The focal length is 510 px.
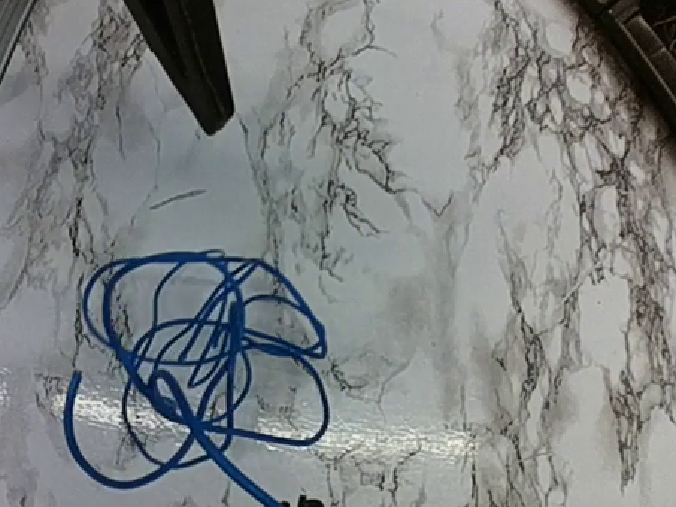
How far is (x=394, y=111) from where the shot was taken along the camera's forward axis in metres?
0.281

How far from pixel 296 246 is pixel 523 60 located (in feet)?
0.664

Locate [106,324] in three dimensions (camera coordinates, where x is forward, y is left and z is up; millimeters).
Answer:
(220, 107, -33)

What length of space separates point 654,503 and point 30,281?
370 mm

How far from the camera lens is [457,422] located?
0.239 metres

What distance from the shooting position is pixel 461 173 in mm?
278

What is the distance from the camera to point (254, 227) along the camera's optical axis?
0.247 metres

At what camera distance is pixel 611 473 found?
247 millimetres

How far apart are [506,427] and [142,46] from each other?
28.6 cm

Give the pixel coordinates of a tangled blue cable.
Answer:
[197,357]

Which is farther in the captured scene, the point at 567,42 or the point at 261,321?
the point at 567,42

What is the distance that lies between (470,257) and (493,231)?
21 millimetres

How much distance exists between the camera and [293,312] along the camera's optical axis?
0.239 m

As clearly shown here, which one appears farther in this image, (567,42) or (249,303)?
(567,42)

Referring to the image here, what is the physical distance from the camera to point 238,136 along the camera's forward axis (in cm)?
25.9

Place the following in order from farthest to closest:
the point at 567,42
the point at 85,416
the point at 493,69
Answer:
the point at 567,42, the point at 493,69, the point at 85,416

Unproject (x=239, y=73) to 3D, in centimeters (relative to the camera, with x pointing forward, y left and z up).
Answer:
(27.0, 5.3, 10.0)

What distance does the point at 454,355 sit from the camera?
248 mm
